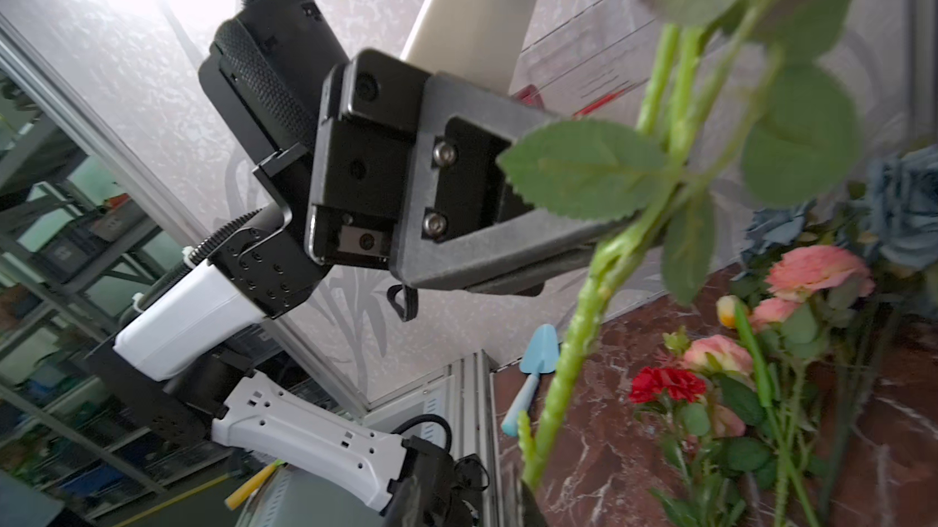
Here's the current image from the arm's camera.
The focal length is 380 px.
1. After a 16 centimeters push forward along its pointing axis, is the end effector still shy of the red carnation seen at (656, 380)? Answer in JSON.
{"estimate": true}
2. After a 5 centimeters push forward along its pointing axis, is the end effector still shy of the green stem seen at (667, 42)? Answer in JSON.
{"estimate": false}
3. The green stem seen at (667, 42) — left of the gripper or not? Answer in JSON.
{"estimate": false}
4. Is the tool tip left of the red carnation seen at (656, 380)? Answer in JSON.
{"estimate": true}
